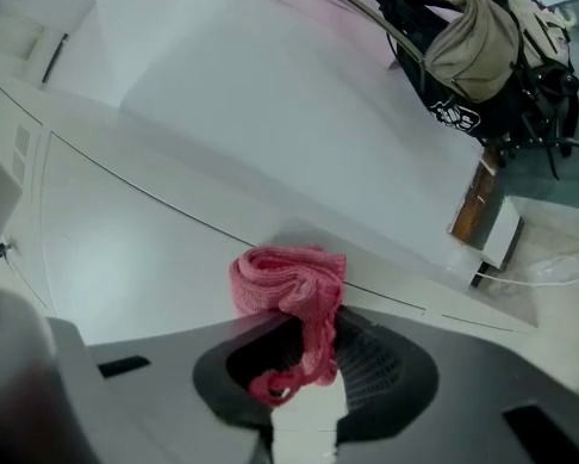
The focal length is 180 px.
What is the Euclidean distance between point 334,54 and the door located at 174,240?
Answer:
About 68.9 centimeters
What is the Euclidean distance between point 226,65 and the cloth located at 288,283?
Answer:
About 66.4 centimeters
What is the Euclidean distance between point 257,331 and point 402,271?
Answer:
About 11.8 centimeters
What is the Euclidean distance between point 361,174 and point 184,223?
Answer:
About 53.4 centimeters
